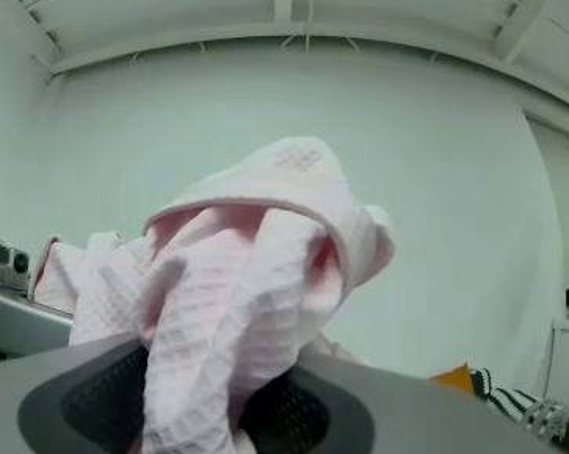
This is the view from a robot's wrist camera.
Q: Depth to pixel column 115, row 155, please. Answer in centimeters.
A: 122.7cm.
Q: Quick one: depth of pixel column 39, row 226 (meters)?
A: 1.019m.
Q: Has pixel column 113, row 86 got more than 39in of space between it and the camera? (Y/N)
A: Y.
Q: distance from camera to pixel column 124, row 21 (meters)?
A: 1.169m.
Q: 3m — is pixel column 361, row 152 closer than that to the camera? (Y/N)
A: Y.
